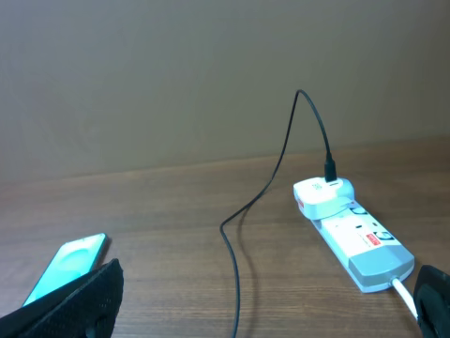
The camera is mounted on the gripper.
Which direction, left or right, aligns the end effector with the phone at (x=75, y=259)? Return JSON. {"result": "left"}
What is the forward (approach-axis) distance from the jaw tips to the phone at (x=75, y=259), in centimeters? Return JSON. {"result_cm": 25}
